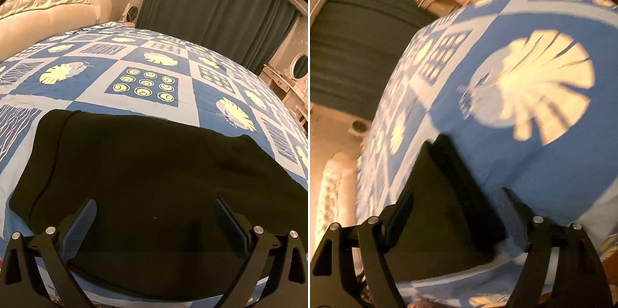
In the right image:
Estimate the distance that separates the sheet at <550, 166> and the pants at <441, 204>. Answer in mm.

106 mm

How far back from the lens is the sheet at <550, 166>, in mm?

78 mm

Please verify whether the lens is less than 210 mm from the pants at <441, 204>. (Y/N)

Y

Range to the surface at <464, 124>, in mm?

143 mm

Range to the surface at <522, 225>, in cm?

6.6 cm

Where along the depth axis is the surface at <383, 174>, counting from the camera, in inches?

14.8 in

